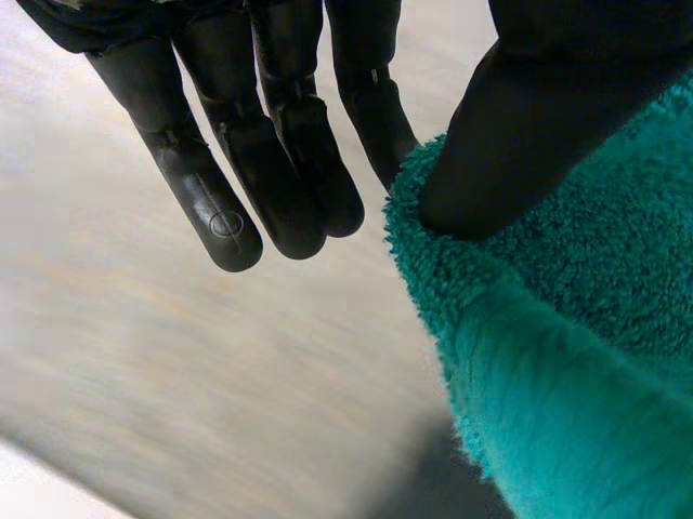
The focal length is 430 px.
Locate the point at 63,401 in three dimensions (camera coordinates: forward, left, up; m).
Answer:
(0.573, 0.387, -0.189)

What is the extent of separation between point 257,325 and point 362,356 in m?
0.155

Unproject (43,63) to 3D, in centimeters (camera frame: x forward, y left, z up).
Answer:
(59.0, 42.5, 28.0)

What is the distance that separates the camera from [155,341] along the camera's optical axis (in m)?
0.586

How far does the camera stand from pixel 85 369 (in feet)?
1.892

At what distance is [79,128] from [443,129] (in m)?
0.520

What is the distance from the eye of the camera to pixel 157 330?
58.6cm

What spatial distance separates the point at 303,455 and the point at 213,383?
0.162 meters

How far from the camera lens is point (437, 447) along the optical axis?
0.610 m

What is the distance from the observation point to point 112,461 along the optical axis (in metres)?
0.575

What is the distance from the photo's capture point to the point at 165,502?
1.896ft

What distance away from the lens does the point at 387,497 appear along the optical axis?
0.601m

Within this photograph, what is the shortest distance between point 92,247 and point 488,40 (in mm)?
654

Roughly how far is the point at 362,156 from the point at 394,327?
0.253 m

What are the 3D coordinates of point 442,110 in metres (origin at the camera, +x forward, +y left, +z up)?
(0.633, -0.142, 0.228)

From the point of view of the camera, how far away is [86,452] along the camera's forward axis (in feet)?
1.878

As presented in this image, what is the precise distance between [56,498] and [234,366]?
0.883 feet

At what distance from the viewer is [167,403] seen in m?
0.584
